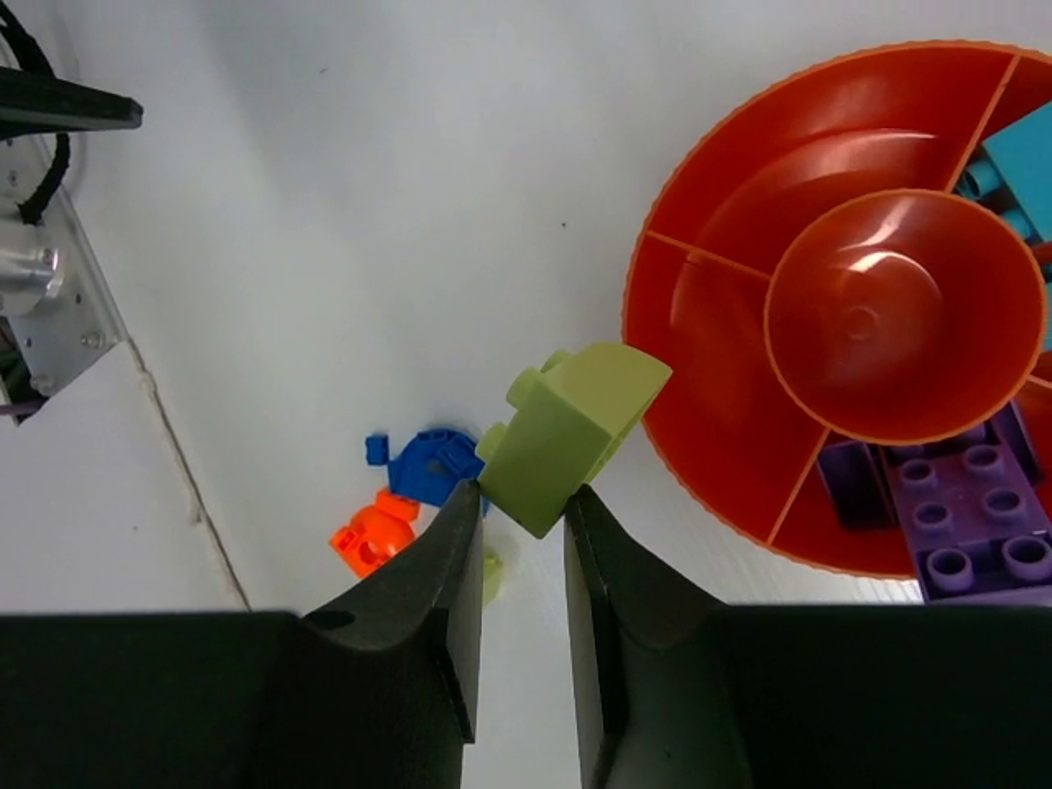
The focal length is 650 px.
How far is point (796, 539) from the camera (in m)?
0.20
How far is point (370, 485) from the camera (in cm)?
35.9
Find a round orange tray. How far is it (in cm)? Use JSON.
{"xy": [707, 354], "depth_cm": 22.8}
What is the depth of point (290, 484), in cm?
38.0
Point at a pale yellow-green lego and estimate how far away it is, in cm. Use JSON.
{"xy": [566, 421], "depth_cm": 12.7}
